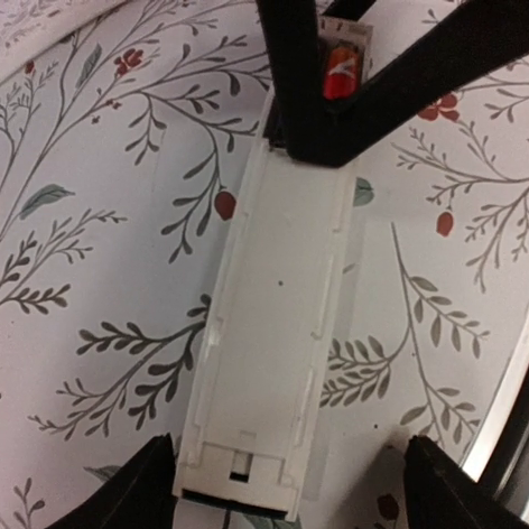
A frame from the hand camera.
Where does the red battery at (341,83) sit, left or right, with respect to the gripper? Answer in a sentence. To line up with the red battery at (341,83), the gripper must shift right.
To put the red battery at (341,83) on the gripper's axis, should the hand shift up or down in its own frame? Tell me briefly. It's up.
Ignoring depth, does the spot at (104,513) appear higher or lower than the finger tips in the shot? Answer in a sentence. The spot at (104,513) is lower in the shot.
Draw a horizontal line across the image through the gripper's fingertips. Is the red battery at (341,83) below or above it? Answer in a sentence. The red battery at (341,83) appears above the gripper's fingertips in the image.
